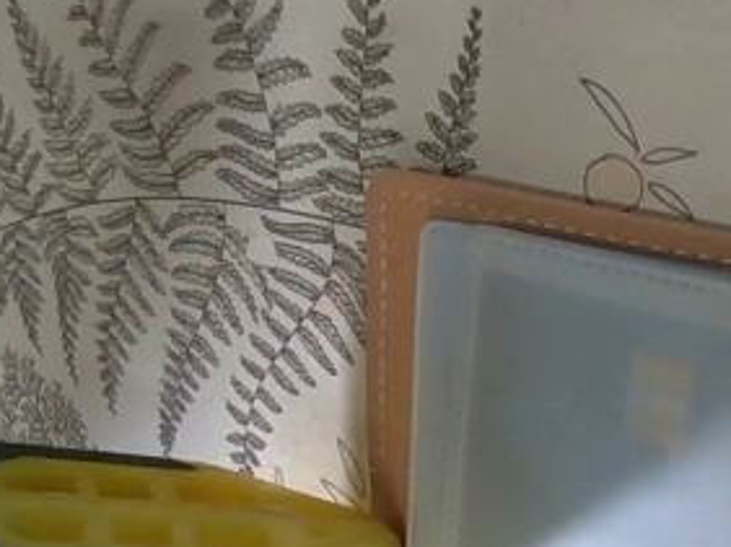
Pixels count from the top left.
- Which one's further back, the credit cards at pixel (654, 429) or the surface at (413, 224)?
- The surface at (413, 224).
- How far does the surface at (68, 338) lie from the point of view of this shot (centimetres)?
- 22.1 centimetres.
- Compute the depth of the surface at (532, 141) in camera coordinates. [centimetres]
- 13.6 centimetres.
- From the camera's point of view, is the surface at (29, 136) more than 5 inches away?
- Yes.
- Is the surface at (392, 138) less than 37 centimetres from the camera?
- Yes.
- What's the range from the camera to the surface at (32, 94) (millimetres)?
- 214 millimetres.
